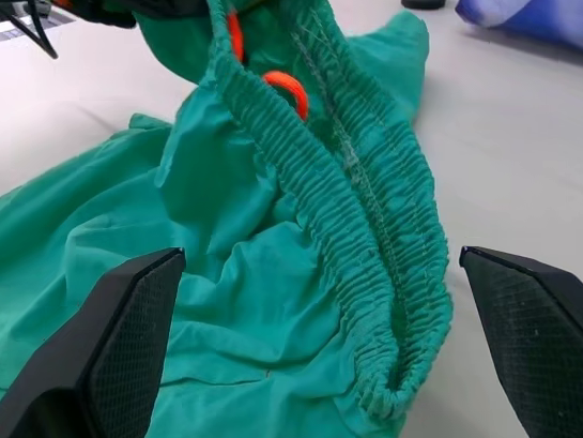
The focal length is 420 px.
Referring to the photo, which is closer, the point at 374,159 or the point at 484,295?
the point at 484,295

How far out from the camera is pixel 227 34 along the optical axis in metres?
0.171

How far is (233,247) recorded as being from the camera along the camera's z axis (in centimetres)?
18.7

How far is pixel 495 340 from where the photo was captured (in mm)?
89

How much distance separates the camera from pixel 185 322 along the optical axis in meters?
0.180

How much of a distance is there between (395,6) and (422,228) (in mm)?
507

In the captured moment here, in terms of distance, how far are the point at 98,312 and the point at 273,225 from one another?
11.8 cm

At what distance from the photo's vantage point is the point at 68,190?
0.843 feet

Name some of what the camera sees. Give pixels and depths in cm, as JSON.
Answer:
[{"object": "gathered waistband", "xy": [371, 232], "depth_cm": 15.5}]

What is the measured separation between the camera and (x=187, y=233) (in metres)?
0.208

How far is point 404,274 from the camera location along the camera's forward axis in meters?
0.149

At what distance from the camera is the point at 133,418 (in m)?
0.069

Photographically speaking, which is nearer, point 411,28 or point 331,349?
point 331,349

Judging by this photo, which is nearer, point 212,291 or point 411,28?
point 212,291

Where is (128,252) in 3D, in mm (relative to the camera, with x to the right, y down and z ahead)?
(-84, 17, 217)

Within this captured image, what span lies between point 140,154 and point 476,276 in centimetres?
24.3

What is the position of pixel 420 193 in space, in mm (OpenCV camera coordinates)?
(47, -9, 152)

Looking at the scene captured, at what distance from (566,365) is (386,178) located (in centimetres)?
10.1
